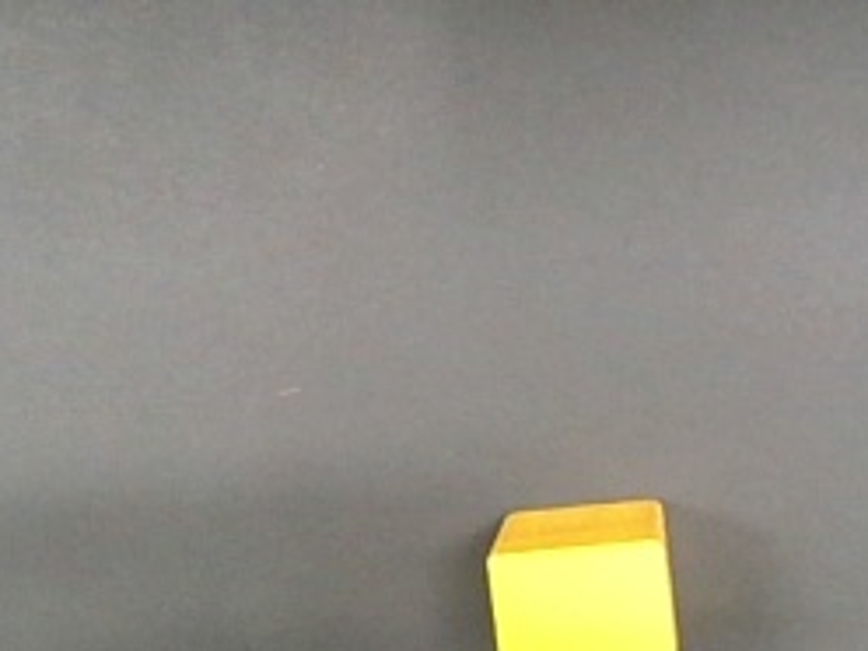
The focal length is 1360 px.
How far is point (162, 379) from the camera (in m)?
0.444
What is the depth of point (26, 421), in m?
0.450
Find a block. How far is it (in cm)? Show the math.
Position in the image: (586, 614)
Opposite edges: (492, 620), (676, 604)
Size in the image = sqrt((676 - 492)^2 + (620 - 604)^2) = 185 px
Actual size ≈ 5.2 cm
Distance from the camera = focal length * actual size / size in the image = 1360 * 5.2 / 185 = 38.2 cm
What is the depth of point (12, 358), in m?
0.449
